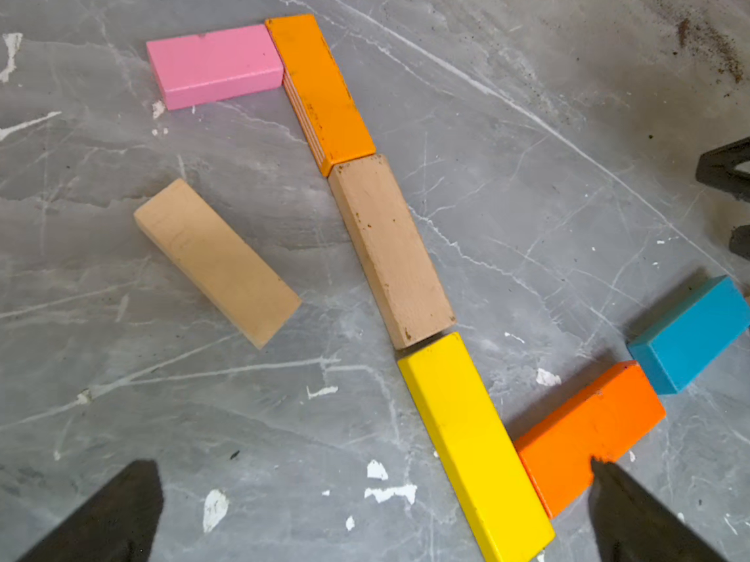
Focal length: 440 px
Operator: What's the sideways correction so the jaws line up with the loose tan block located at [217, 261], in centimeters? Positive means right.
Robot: -6.3
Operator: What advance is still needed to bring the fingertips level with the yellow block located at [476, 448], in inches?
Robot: 2.7
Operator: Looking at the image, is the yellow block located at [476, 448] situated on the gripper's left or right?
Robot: right
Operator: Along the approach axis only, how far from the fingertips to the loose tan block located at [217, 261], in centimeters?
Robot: 9.9
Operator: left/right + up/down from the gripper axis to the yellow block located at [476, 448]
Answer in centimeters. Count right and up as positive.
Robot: (4.8, -7.5)
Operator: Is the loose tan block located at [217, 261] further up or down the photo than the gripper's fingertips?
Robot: up
